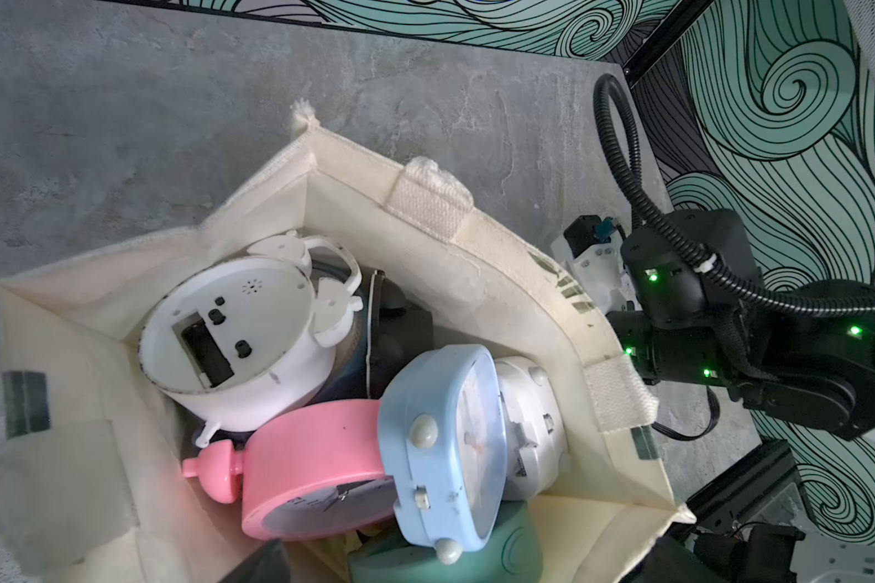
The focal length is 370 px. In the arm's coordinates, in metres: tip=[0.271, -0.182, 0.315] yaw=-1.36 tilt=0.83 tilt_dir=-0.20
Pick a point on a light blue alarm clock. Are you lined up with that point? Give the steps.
Light blue alarm clock: pixel (444, 445)
Where the gripper would land if it went straight down: (370, 491)
Offset right in the image ≈ 0.018 m
Offset up in the image ≈ 0.025 m
Image right, in the arm's axes = (cos(yaw), sin(yaw)) = (cos(-1.36), sin(-1.36)) = (0.209, -0.978)
Image up, in the arm's axes = (-sin(yaw), cos(yaw)) = (0.978, 0.209)
Move = offset right · image right + offset up · image up = 0.018 · (0.209, -0.978) + 0.025 · (0.978, 0.209) = (0.028, -0.012) m
Target = tip + move = (0.271, -0.182) + (0.028, -0.012) = (0.299, -0.194) m
Distance to move = √(0.028² + (-0.012)²) = 0.030 m
Lined up (within 0.02 m)? 0.030 ≥ 0.02, so no
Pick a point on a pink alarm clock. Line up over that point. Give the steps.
Pink alarm clock: pixel (318, 457)
Where the gripper would land if it went straight down: (370, 491)
Offset right in the image ≈ -0.033 m
Offset up in the image ≈ 0.020 m
Image right, in the arm's axes = (cos(yaw), sin(yaw)) = (cos(-1.36), sin(-1.36)) = (0.209, -0.978)
Image up, in the arm's axes = (-sin(yaw), cos(yaw)) = (0.978, 0.209)
Move = offset right · image right + offset up · image up = -0.033 · (0.209, -0.978) + 0.020 · (0.978, 0.209) = (0.013, 0.036) m
Target = tip + move = (0.271, -0.182) + (0.013, 0.036) = (0.284, -0.146) m
Distance to move = √(0.013² + 0.036²) = 0.038 m
Lined up to begin with (within 0.02 m)? 0.038 ≥ 0.02, so no
